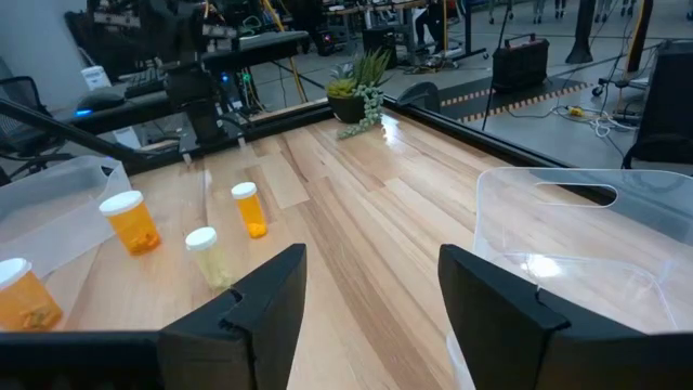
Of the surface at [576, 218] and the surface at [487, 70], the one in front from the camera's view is the surface at [576, 218].
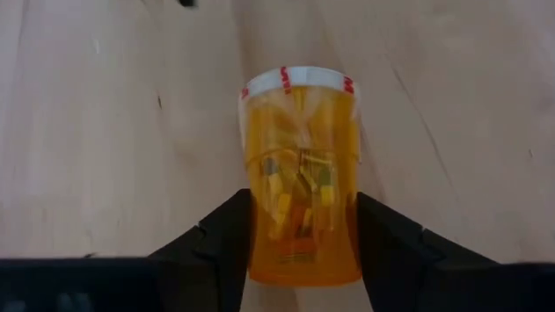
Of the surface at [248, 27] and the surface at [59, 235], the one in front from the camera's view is the surface at [59, 235].
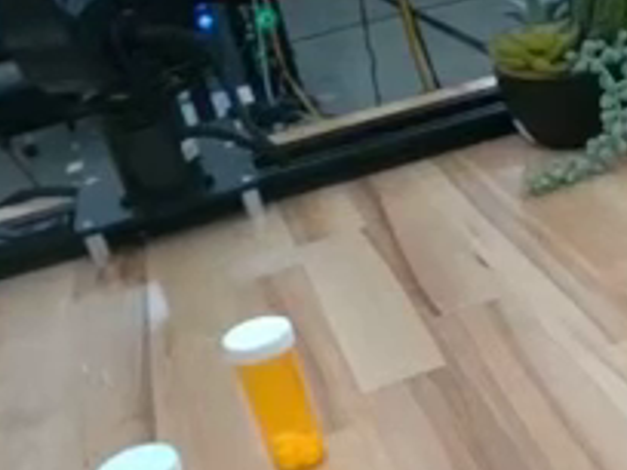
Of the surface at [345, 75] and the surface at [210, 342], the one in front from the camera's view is the surface at [210, 342].
